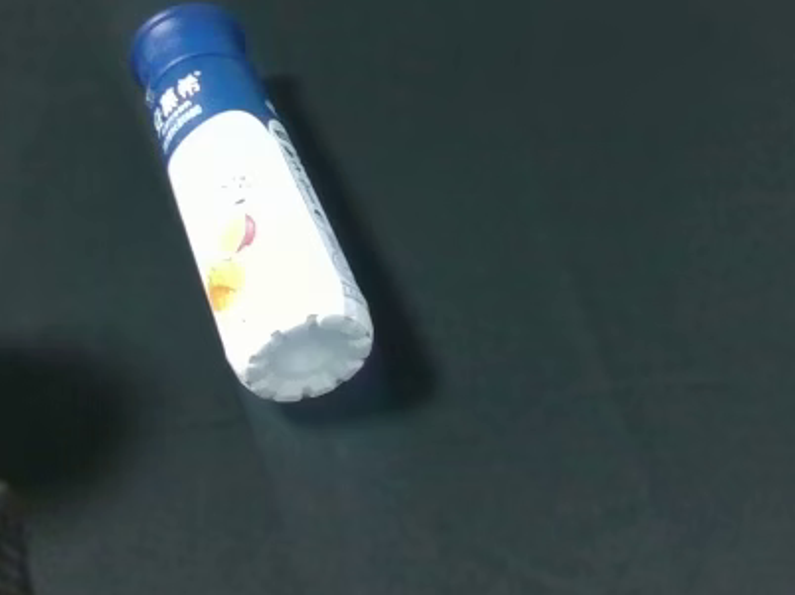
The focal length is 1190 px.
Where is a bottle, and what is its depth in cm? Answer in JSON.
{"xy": [283, 293], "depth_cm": 39.5}
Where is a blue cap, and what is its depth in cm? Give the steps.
Pixel: (190, 30)
Endpoints: (132, 54), (237, 25)
Span in pixels = √((237 - 132)² + (54 - 25)²) = 109 px
Real span ≈ 4.5 cm
Depth = focal length × real span / span in pixels = 1190 × 4.5 / 109 = 49.1 cm
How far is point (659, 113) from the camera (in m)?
0.513
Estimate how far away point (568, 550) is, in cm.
37.9
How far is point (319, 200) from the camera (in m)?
0.492
